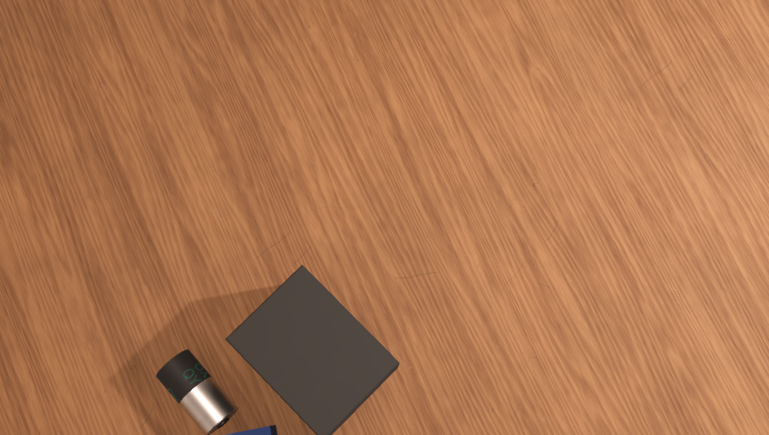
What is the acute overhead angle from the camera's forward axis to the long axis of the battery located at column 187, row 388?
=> 43 degrees
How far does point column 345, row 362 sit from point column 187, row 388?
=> 106 millimeters
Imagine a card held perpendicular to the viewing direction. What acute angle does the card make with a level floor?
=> 13 degrees
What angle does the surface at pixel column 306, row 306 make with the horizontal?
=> 0 degrees
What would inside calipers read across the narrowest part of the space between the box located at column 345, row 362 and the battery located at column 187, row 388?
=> 25 millimeters
